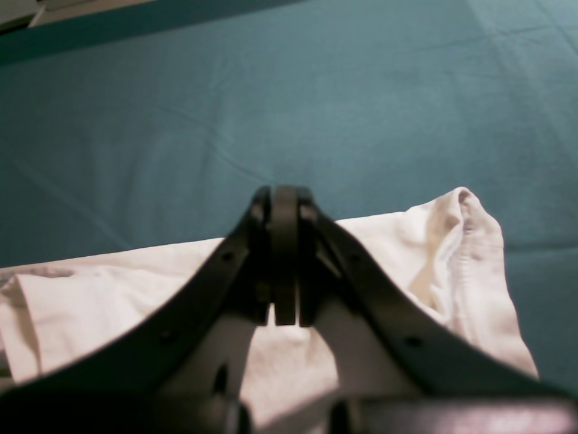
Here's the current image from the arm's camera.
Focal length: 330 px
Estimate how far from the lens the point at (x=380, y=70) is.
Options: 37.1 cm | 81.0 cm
37.1 cm
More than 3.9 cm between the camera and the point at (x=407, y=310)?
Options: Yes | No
Yes
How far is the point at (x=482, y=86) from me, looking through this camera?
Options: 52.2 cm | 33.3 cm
33.3 cm
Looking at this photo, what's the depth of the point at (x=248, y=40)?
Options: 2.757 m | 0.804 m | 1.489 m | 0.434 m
0.434 m
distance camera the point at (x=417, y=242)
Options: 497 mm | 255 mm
255 mm
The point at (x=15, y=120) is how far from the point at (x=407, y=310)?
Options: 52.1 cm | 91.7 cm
52.1 cm
